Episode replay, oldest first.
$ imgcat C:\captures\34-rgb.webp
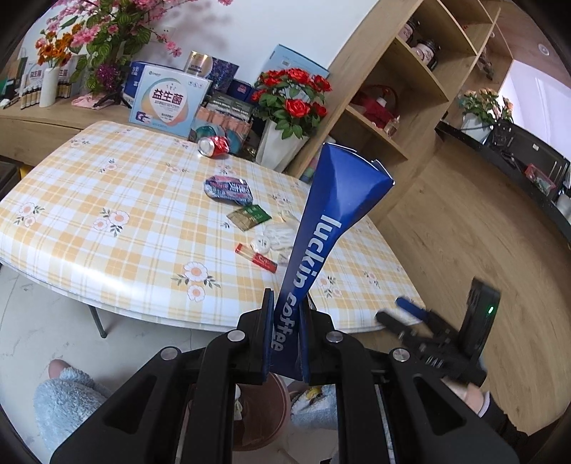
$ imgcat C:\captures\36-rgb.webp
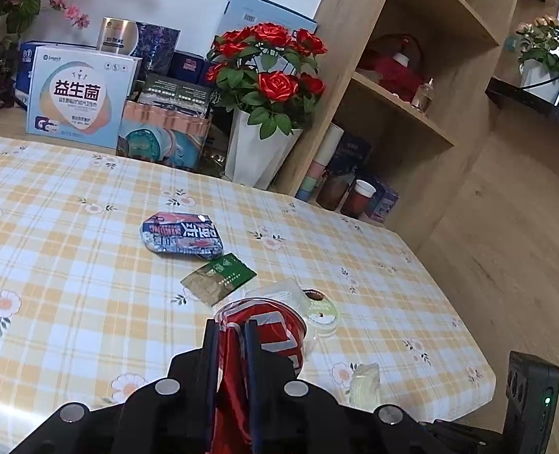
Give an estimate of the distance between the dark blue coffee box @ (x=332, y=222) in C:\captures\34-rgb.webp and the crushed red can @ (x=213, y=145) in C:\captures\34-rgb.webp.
~604 mm.
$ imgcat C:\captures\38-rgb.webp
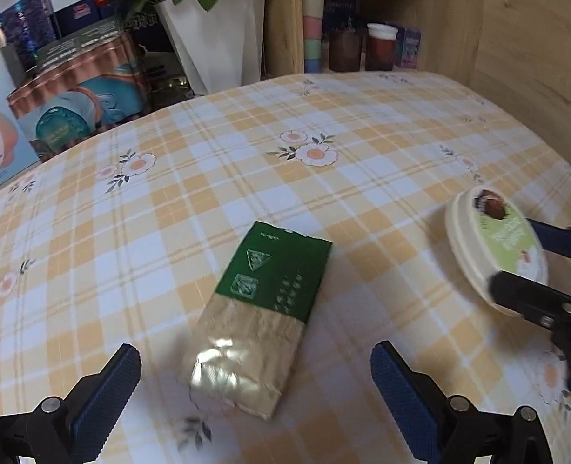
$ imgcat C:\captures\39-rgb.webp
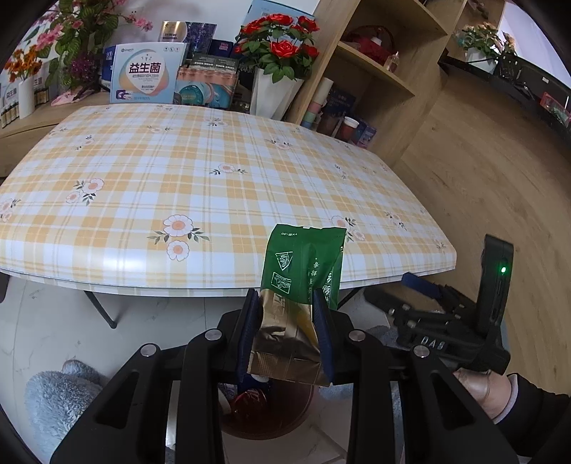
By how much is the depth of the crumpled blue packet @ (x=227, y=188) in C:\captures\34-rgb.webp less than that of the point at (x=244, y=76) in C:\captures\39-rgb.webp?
220 mm.
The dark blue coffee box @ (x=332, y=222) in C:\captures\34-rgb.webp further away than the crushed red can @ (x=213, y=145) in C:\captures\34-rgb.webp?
No.
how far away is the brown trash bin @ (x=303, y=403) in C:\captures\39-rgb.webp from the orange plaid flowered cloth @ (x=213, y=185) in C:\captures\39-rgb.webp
~455 mm.
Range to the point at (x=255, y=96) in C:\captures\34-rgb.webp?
~692 mm.
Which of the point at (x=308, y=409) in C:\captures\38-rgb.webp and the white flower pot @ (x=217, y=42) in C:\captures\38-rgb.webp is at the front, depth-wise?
The point at (x=308, y=409) in C:\captures\38-rgb.webp.
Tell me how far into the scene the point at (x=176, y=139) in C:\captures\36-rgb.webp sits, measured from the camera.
~635 mm.
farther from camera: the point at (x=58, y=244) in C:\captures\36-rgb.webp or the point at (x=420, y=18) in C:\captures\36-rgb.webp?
The point at (x=420, y=18) in C:\captures\36-rgb.webp.
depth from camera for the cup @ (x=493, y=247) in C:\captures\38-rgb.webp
~126 mm.
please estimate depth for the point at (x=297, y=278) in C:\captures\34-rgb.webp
~96 mm.
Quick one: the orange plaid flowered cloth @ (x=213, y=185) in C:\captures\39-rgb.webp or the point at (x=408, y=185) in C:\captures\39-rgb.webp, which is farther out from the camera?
The point at (x=408, y=185) in C:\captures\39-rgb.webp.
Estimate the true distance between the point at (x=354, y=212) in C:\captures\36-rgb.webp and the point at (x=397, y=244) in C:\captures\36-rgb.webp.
~160 mm.
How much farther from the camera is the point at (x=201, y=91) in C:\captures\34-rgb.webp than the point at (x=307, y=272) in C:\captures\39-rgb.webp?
482 mm.
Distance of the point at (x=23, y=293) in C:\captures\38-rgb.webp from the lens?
~154 mm.
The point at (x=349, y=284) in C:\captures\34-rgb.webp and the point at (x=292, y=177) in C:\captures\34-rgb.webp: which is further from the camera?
The point at (x=292, y=177) in C:\captures\34-rgb.webp.
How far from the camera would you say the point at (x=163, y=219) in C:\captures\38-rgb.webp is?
~202 mm.
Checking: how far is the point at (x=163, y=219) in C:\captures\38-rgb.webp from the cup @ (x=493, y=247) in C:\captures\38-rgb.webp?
~220 mm.
